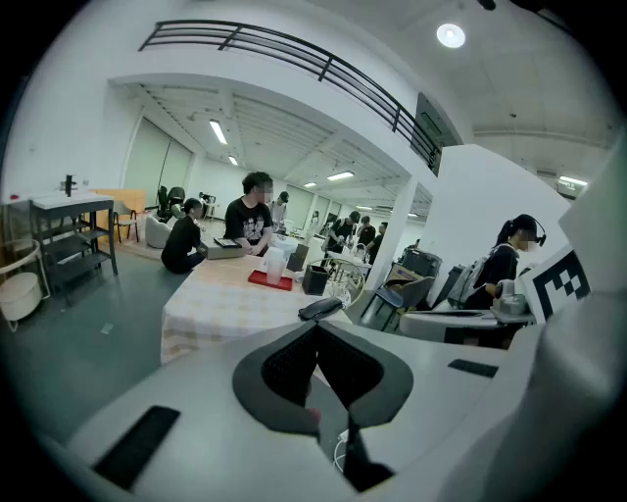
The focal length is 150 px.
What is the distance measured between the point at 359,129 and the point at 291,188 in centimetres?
332.8

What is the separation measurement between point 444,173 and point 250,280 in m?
4.015

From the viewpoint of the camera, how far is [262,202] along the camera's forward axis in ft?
3.710

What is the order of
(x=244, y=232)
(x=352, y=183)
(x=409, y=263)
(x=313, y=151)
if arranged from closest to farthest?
(x=244, y=232) < (x=409, y=263) < (x=313, y=151) < (x=352, y=183)

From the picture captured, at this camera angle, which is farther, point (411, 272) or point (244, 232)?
point (411, 272)

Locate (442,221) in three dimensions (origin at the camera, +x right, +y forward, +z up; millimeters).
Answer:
(2479, 2327, 573)

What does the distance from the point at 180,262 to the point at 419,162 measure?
13.348 ft

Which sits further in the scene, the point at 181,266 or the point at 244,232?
the point at 181,266

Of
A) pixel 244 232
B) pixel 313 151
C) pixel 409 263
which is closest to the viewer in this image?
pixel 244 232

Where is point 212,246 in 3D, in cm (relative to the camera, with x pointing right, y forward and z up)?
(-51.5, 65.5, 2.0)

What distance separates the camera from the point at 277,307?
1.603 ft

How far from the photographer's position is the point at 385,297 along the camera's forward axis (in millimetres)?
1385

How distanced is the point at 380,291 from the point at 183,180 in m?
6.020

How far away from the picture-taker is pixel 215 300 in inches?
16.02

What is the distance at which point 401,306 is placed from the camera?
128.0 centimetres

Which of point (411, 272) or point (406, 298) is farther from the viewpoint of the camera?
point (411, 272)

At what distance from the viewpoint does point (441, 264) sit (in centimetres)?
215.1

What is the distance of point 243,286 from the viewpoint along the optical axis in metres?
0.541

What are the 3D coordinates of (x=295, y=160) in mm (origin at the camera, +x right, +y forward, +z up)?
(-583, 3996, 2698)

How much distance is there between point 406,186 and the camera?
2.428 metres

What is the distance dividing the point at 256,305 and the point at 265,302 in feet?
0.138

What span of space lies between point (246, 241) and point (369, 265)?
2.081 meters

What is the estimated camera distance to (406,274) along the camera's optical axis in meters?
2.100
